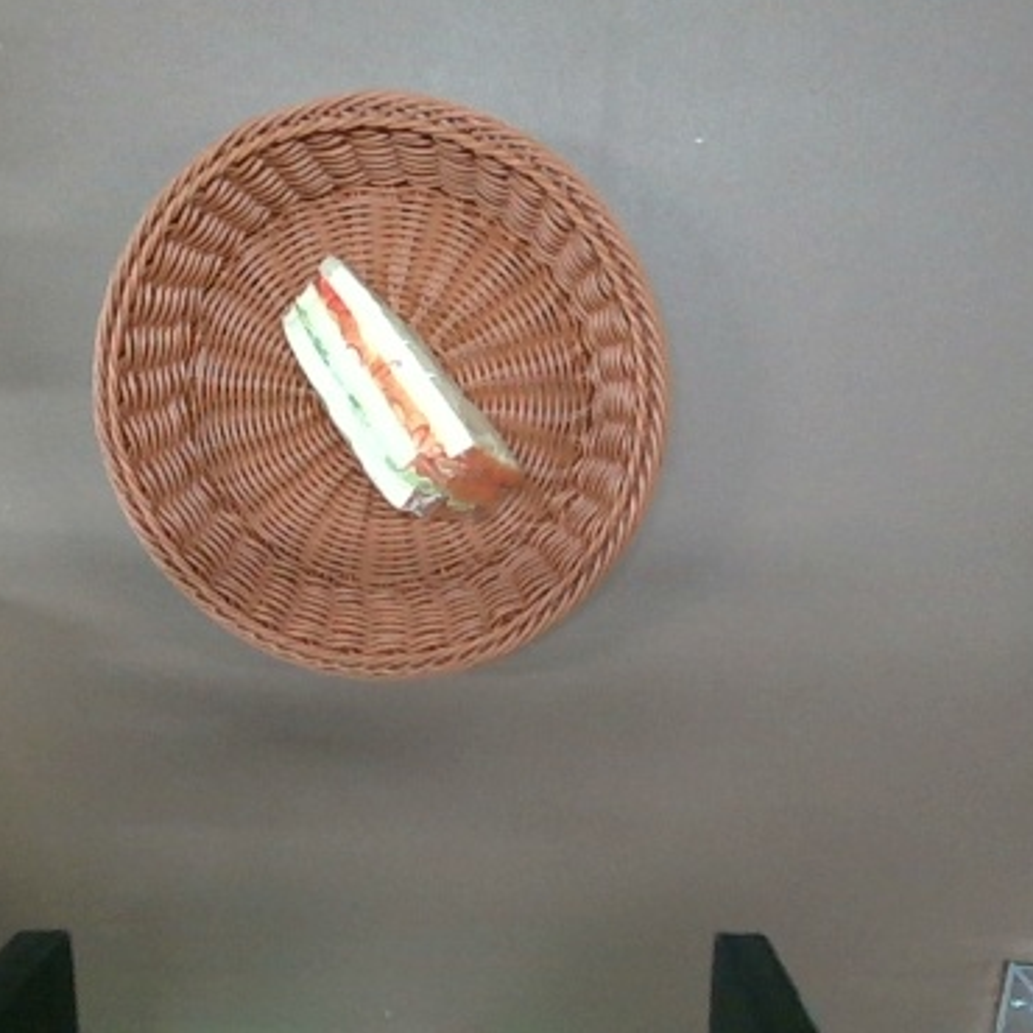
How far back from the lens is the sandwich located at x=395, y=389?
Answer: The camera is 0.503 metres from the sandwich located at x=395, y=389.
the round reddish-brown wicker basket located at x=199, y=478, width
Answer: Approximately 0.289 metres.
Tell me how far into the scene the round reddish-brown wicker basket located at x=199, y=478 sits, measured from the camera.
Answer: 0.601 metres.
